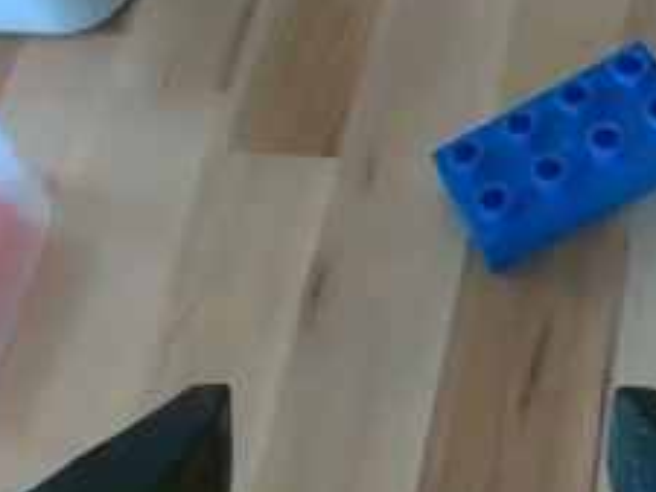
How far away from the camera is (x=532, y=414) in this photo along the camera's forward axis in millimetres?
236

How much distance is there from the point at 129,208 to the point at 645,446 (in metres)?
0.231

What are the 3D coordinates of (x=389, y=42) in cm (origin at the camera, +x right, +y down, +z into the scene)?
(2.0, -6.4, 30.0)

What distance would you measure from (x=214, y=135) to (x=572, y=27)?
116 millimetres

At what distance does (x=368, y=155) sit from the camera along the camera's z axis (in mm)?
284

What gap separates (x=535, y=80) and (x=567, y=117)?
36mm

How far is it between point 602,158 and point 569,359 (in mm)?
52

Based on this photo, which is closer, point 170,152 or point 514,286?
point 514,286

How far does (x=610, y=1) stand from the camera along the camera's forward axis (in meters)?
0.281

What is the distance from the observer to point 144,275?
0.290 metres

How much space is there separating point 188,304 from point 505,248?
96mm

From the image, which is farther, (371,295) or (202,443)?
(371,295)

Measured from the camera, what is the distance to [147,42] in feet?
1.090

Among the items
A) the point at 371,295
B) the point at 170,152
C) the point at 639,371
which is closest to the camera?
the point at 639,371

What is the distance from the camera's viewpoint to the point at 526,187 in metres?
0.241

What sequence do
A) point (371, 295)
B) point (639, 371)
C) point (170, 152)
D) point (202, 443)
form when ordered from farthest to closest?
point (170, 152) → point (371, 295) → point (639, 371) → point (202, 443)

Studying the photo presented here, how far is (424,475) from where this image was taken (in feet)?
0.779

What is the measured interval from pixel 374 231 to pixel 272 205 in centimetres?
3.5

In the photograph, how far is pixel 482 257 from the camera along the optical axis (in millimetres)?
258

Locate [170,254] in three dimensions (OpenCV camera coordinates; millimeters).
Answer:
(-48, 3, 290)

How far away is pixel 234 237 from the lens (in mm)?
286

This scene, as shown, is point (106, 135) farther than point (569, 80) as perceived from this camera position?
Yes

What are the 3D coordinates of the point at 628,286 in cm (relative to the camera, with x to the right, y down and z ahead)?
(7.8, 1.1, 24.2)
